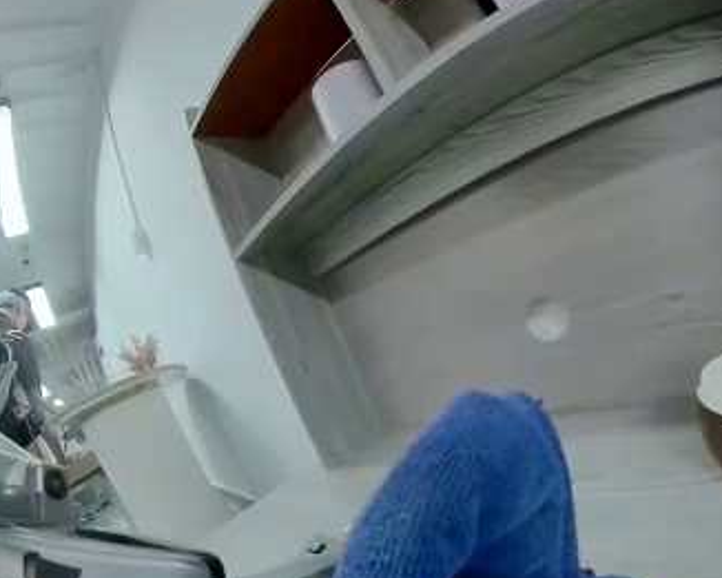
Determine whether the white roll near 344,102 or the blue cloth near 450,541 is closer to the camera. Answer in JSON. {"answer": "blue cloth"}
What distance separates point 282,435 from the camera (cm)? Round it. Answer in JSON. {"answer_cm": 92}
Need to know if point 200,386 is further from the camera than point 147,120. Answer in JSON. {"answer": true}
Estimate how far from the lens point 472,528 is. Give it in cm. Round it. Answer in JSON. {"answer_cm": 7}
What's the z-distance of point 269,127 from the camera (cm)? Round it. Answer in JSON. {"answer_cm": 56}
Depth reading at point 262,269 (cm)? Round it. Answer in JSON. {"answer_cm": 50}
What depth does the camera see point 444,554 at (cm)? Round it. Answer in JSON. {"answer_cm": 6}
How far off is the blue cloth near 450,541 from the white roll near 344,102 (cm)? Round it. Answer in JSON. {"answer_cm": 38}
